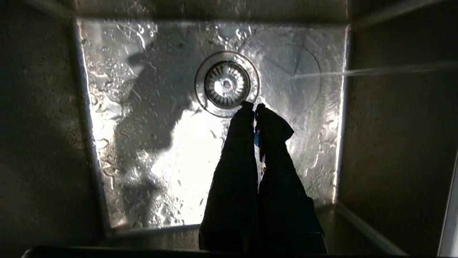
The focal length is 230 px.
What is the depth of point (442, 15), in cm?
29.3
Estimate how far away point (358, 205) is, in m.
0.458
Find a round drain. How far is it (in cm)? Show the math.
Location: (226, 76)
Edges: (199, 100), (253, 65)
Size in pixels = sqrt((253 - 199)^2 + (100 - 65)^2) = 64 px
True size ≈ 11.6 cm
Depth = focal length * true size / size in pixels = 230 * 11.6 / 64 = 41.7 cm
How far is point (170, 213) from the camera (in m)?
0.454
